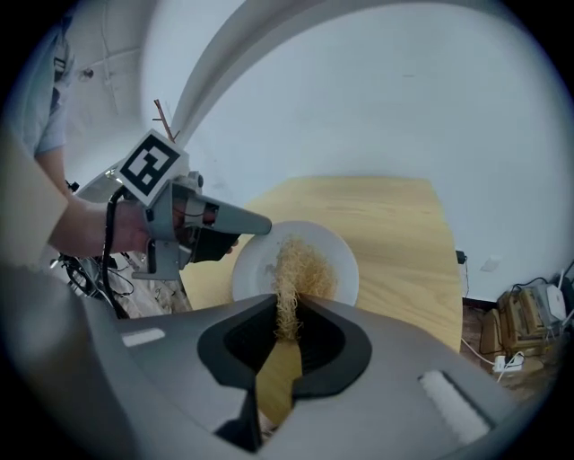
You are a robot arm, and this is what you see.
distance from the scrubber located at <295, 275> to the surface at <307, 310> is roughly 28mm
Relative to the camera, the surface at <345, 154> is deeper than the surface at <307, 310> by 354mm.
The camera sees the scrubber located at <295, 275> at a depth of 103mm.
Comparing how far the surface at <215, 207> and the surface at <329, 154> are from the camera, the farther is the surface at <329, 154>.
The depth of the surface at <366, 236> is 207mm.
